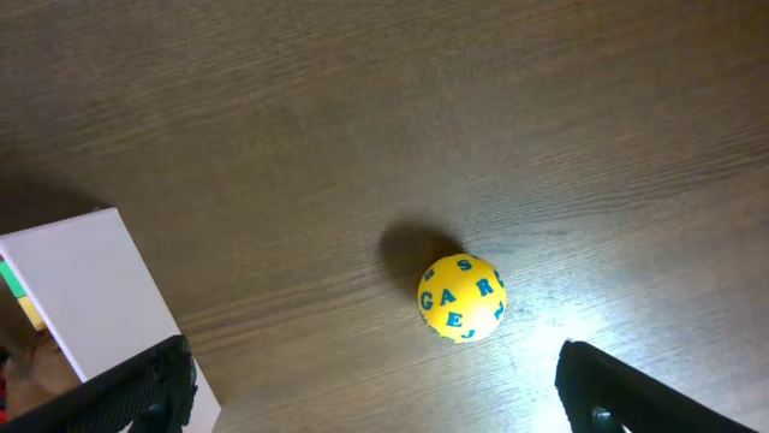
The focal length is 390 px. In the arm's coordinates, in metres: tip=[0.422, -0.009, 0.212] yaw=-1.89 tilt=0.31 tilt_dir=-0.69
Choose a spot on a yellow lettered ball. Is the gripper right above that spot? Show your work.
Yellow lettered ball: at (463, 296)
Where the gripper would land: (350, 220)
Error right in the image ≈ 0.075 m
Error up in the image ≈ -0.044 m
Image right, in the arm's axes = (cos(yaw), sin(yaw)) = (cos(-1.89), sin(-1.89)) = (-0.314, -0.949)
Image up, in the arm's axes = (-sin(yaw), cos(yaw)) = (0.949, -0.314)
Move = error right · image right + error up · image up = 0.075 · (-0.314, -0.949) + (-0.044) · (0.949, -0.314) = (-0.065, -0.057) m
Target = tip + move = (0.422, -0.009) + (-0.065, -0.057) = (0.357, -0.066) m
Distance to move = √((-0.065)² + (-0.057)²) = 0.086 m
Lined up (within 0.02 m)? 0.086 ≥ 0.02, so no
